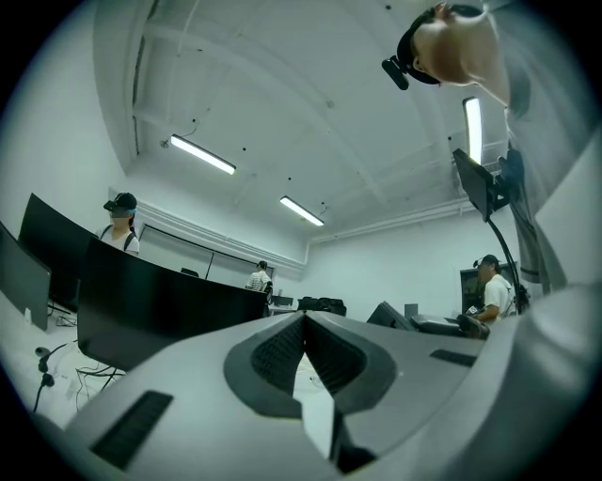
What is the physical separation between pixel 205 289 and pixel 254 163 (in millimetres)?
2852

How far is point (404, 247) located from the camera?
2.727m

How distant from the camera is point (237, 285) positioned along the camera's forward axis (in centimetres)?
338.3

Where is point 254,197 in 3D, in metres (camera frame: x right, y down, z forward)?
(-1.218, -1.119, 3.487)

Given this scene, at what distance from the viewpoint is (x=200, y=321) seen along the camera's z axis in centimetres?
37.7

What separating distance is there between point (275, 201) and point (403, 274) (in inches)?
136.89

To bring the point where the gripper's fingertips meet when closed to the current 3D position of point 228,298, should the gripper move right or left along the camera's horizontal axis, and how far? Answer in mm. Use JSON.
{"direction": "left", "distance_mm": 257}

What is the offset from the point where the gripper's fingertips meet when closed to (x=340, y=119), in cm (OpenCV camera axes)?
(55.5, -183.0, 155.6)

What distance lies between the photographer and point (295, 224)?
455.8 cm

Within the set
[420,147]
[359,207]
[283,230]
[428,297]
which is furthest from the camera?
[283,230]

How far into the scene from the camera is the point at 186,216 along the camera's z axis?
2680 millimetres

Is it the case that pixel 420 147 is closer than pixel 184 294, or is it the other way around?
pixel 184 294

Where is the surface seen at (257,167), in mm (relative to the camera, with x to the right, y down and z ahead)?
(-911, -1512, 2665)

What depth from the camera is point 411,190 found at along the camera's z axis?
2531mm

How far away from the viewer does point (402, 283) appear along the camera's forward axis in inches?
100.34

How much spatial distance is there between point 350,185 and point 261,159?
188.9 centimetres

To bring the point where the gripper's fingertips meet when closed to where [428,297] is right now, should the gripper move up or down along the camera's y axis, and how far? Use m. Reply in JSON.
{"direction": "down", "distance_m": 1.040}

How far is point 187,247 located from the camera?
9.149 feet

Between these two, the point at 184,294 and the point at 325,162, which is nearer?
the point at 184,294

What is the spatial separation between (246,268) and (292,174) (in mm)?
2623

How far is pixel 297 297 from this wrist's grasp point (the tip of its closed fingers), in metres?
4.648

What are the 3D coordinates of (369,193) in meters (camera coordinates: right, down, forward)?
(1.535, -1.067, 2.958)

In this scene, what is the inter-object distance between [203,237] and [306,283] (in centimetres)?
313.7

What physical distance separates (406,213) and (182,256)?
5.068 metres

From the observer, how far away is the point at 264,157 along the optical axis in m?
2.435

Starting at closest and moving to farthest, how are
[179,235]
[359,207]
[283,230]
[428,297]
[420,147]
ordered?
1. [420,147]
2. [428,297]
3. [179,235]
4. [359,207]
5. [283,230]
